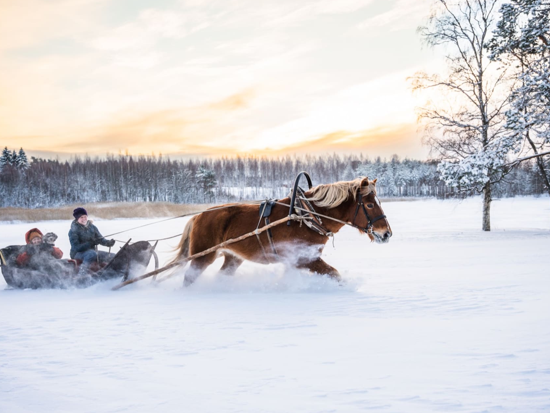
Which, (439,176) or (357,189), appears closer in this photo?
(357,189)

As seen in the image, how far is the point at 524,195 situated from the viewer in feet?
240

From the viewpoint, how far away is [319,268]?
5181mm

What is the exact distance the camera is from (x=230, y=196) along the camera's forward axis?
257 ft

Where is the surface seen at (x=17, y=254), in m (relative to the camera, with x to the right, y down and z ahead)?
(-4.11, 0.76, 5.91)

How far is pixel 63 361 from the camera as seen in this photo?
9.74ft

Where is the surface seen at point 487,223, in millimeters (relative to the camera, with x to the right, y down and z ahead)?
(8853, 718, 16319)

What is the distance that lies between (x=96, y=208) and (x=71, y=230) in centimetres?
2593

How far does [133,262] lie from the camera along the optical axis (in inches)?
237

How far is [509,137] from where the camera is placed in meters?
12.4

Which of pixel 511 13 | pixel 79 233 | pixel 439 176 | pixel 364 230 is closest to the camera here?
pixel 364 230

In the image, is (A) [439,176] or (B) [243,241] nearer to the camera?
(B) [243,241]

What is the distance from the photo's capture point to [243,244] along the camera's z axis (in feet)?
17.6

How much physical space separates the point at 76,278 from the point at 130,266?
2.73 ft

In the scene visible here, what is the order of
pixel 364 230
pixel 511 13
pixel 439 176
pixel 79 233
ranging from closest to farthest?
pixel 364 230 → pixel 79 233 → pixel 511 13 → pixel 439 176

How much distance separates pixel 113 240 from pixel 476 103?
15531 millimetres

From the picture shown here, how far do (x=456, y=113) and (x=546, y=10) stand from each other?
5118 mm

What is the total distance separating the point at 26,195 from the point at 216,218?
74468mm

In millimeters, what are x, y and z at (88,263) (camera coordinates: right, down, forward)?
(-2972, 899, 5938)

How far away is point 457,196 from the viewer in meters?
15.9

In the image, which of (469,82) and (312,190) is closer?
(312,190)

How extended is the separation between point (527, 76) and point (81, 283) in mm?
12725

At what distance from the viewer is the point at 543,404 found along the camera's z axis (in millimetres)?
2131
